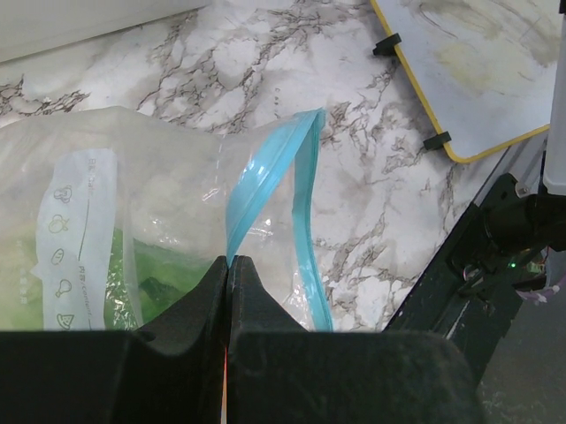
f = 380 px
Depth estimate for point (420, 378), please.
3.2 centimetres
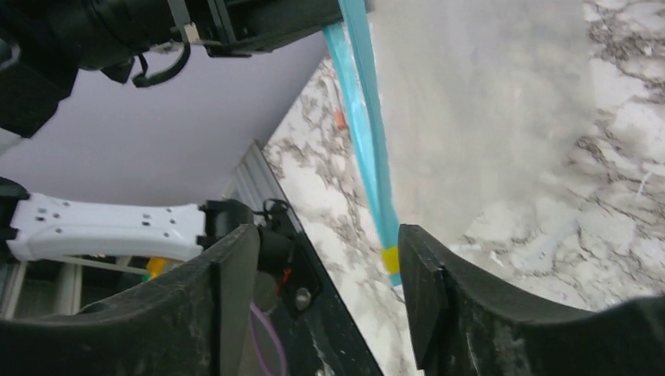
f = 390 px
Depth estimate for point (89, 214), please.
45.7 centimetres
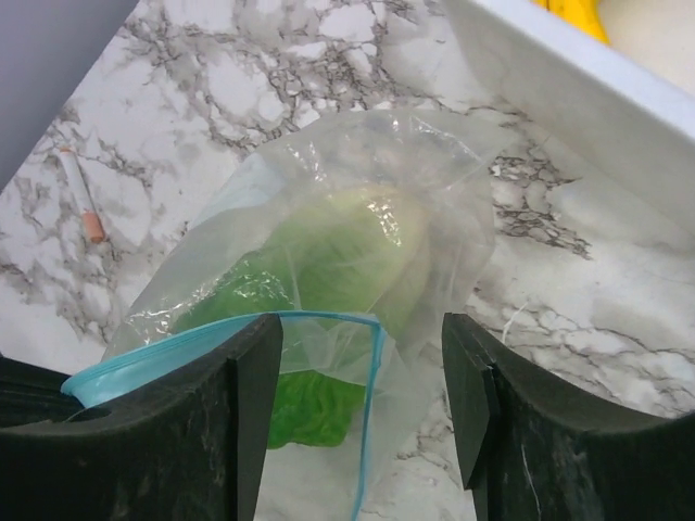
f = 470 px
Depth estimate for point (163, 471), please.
7.0 centimetres
